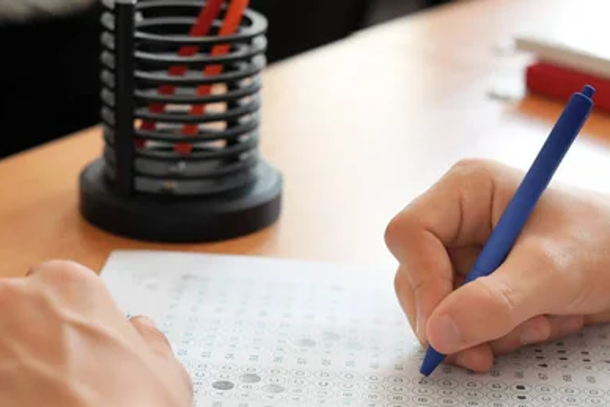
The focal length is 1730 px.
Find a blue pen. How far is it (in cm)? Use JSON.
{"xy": [527, 195], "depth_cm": 69.6}
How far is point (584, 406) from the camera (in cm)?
66.7
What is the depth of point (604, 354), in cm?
70.8
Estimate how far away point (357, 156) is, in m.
0.883
